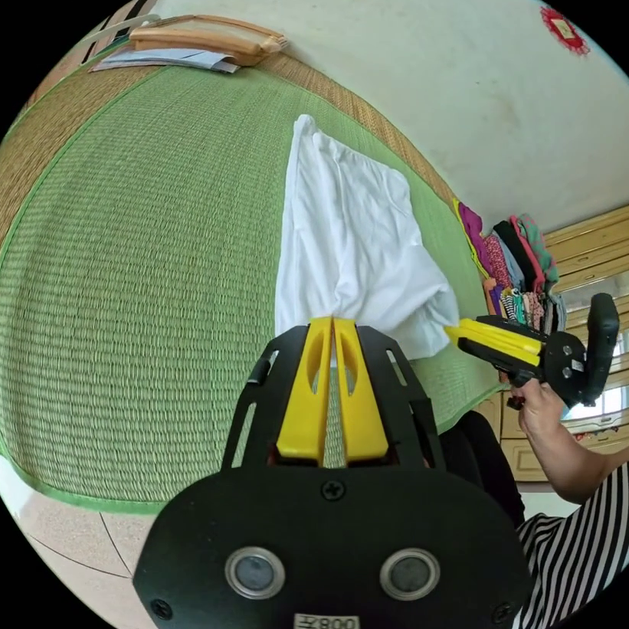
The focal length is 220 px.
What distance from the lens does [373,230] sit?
320mm

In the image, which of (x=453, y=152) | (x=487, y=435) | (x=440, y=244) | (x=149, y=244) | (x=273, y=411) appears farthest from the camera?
(x=453, y=152)

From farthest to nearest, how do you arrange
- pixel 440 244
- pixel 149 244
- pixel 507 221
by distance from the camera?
pixel 507 221 → pixel 440 244 → pixel 149 244

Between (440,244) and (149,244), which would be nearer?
(149,244)

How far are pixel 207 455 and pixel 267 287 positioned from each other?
0.522 ft

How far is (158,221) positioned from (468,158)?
1.26m

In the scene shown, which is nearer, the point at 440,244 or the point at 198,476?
the point at 198,476

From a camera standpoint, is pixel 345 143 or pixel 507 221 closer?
pixel 345 143

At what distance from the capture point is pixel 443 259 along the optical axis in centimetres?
51.8

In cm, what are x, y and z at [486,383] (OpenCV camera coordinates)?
(54.4, 21.2, 52.6)

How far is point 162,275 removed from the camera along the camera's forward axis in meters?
0.16

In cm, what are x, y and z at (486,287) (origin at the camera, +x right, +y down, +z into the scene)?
(74.1, -13.0, 75.0)

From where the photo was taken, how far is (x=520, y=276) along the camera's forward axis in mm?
920

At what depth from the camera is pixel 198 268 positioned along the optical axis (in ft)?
0.58

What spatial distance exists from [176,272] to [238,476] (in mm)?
173

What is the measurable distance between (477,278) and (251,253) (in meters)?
0.91

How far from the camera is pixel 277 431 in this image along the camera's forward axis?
0.215 ft

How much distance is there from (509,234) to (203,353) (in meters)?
1.62

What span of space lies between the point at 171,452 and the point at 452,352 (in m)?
0.49

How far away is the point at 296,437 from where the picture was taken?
0.209 ft

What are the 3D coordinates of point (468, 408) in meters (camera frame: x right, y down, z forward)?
(0.350, 0.212, 0.385)

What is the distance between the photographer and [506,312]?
0.69 m

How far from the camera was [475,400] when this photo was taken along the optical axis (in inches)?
17.14
